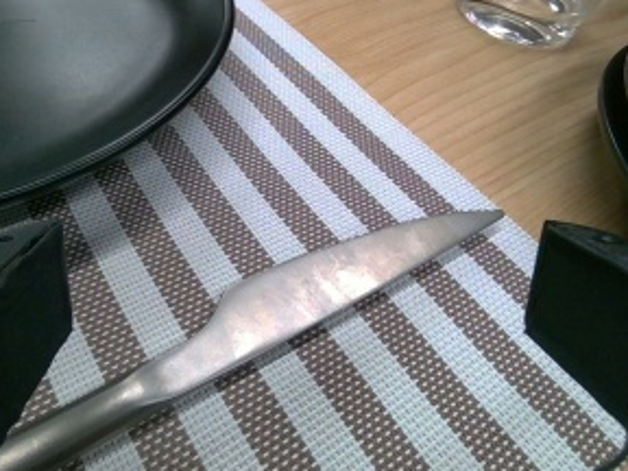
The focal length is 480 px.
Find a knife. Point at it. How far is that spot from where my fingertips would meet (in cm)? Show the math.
Where the fingertips would meet: at (294, 240), depth: about 11.4 cm
Knife: at (273, 312), depth: about 12.7 cm
Forward = object depth - fingertip depth = 12.7 - 11.4 = 1.3 cm
Right of the fingertips: about -0.4 cm
Down from the fingertips: about 2.0 cm
Total distance = sqrt(forward^2 + right^2 + down^2) = sqrt(1.3^2 + (-0.4)^2 + 2.0^2) = 2.4 cm
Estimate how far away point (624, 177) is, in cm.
14.6
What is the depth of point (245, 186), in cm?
16.1
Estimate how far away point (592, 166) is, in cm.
18.7
